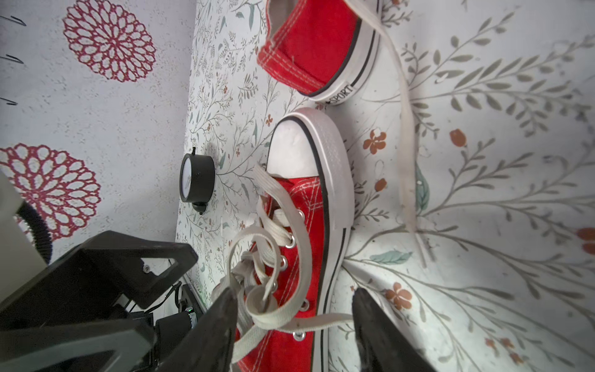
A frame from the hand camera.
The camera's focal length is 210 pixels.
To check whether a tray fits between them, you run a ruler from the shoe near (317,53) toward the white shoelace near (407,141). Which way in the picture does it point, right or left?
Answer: Right.
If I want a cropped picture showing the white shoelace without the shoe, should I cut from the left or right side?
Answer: Left.
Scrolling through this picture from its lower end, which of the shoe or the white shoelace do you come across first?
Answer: The white shoelace.
